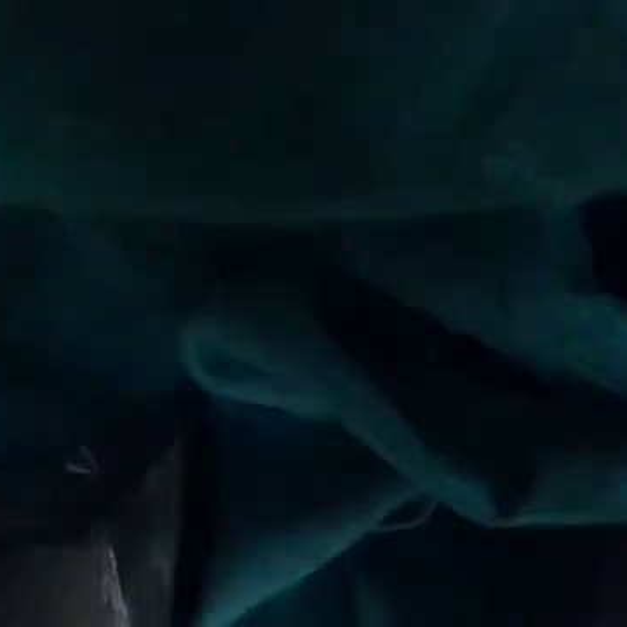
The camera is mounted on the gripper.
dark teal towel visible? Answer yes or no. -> Yes
